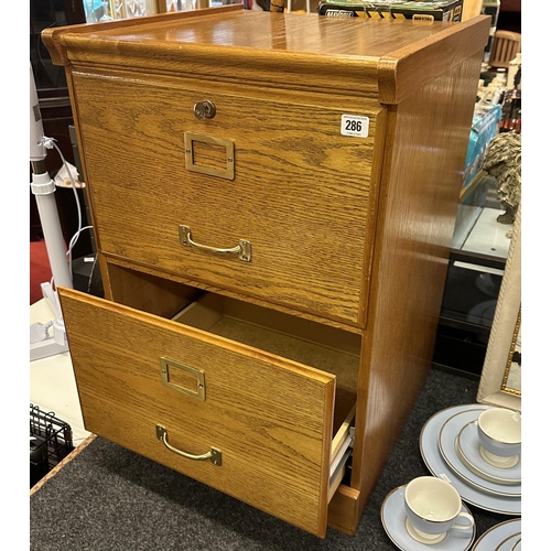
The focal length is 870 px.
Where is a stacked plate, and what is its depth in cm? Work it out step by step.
Location: (468, 461)
Edges: (432, 417), (518, 515)
Size in the image = √((518 - 432)² + (515 - 417)²) = 130 px
Actual size ≈ 21.5 cm
Distance = focal length · actual size / size in the image = 870 · 21.5 / 130 = 143.9 cm
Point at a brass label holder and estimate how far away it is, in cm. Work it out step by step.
Location: (209, 169)
Edges: (184, 141), (234, 169)
Size in the image = √((234 - 184)² + (169 - 141)²) = 57 px
Actual size ≈ 7.7 cm
Distance = focal length · actual size / size in the image = 870 · 7.7 / 57 = 117.5 cm
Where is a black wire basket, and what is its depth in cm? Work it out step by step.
Location: (47, 442)
Edges: (31, 487), (51, 411)
Size in the image = √((51 - 31)² + (487 - 411)²) = 79 px
Actual size ≈ 13.7 cm
Distance = focal length · actual size / size in the image = 870 · 13.7 / 79 = 150.9 cm
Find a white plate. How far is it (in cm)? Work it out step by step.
Location: (450, 474)
Edges: (427, 421), (501, 514)
Size in the image = √((501 - 427)² + (514 - 421)²) = 119 px
Actual size ≈ 19.6 cm
Distance = focal length · actual size / size in the image = 870 · 19.6 / 119 = 143.3 cm
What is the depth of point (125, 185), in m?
1.27
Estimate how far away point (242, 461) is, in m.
1.23
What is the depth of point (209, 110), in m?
1.15
